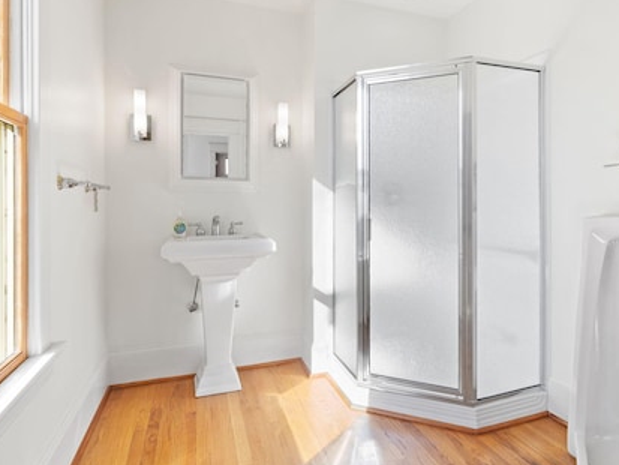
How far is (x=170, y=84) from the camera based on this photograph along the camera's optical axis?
8.90 feet

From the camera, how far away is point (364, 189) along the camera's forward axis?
227 cm

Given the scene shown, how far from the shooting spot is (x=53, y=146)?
5.73 feet

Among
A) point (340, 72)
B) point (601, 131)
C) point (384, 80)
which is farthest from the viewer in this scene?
point (340, 72)

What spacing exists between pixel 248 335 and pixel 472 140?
1.97m

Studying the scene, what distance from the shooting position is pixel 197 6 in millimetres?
2742

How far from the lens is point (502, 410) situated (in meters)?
2.02

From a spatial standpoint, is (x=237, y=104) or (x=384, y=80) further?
(x=237, y=104)

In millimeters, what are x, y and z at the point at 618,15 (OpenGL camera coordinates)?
(1384, 972, -1603)

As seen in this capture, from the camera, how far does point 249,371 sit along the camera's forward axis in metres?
2.87

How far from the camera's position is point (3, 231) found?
1.50 m

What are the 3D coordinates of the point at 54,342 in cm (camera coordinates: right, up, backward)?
(-98, -43, -177)

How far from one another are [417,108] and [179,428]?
6.75ft

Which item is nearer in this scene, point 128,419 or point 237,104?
point 128,419

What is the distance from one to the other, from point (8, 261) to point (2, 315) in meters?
0.18

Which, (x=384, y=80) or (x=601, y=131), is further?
(x=384, y=80)

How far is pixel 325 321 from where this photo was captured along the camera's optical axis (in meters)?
2.75

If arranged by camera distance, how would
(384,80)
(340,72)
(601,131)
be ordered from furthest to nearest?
1. (340,72)
2. (384,80)
3. (601,131)

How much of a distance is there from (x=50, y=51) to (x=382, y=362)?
209 cm

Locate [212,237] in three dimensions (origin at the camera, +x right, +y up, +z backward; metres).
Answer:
(-0.59, -0.03, -2.68)

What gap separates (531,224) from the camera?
2039 mm

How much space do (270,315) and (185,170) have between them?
114cm

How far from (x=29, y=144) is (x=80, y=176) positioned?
1.74 feet
